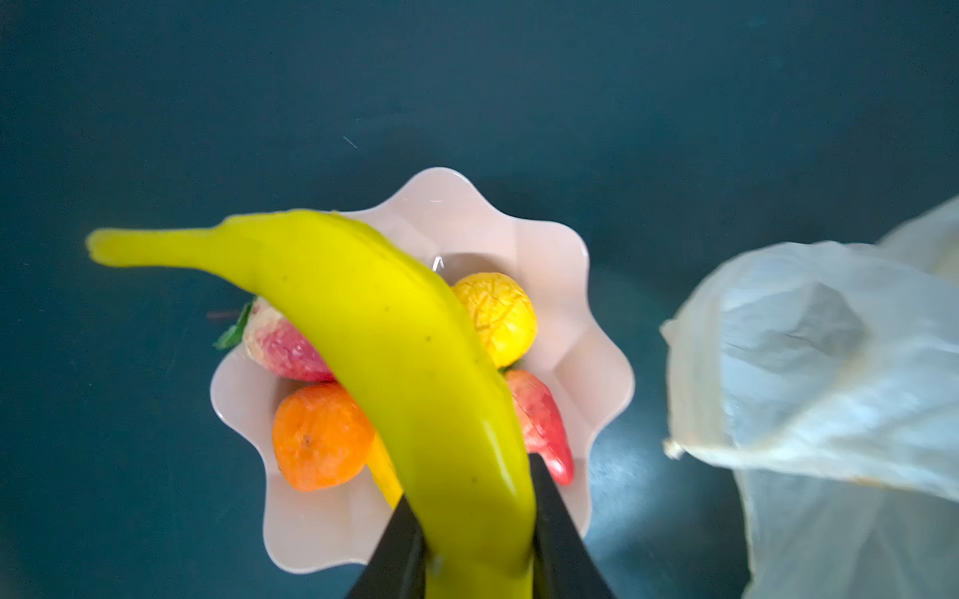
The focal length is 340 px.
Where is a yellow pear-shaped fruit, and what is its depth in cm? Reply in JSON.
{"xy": [498, 316], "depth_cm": 21.2}
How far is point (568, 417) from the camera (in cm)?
24.4
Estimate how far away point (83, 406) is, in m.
0.238
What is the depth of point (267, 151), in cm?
26.3
